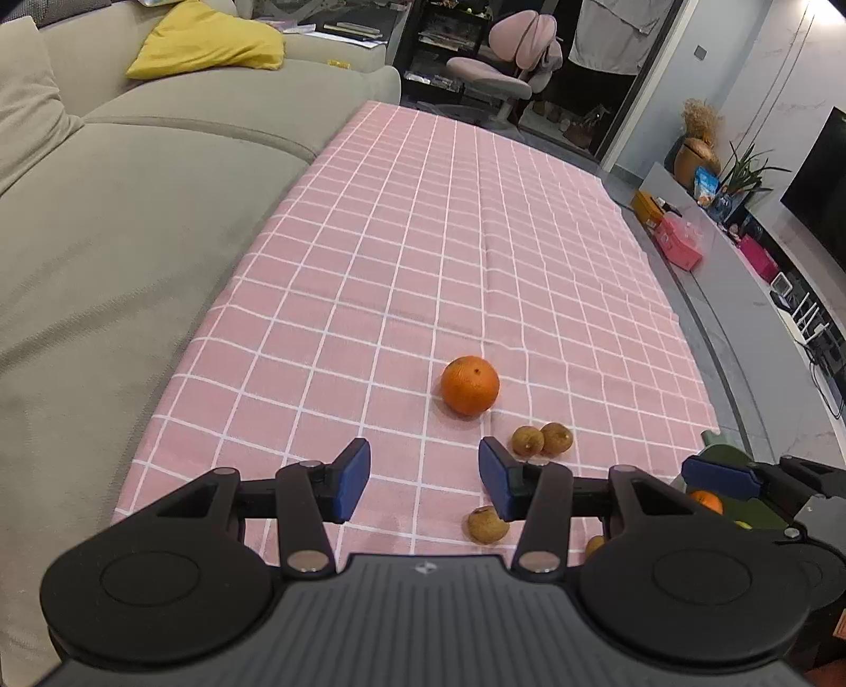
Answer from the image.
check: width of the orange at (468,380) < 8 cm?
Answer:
yes
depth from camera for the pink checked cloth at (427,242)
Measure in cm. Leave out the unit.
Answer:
45.1
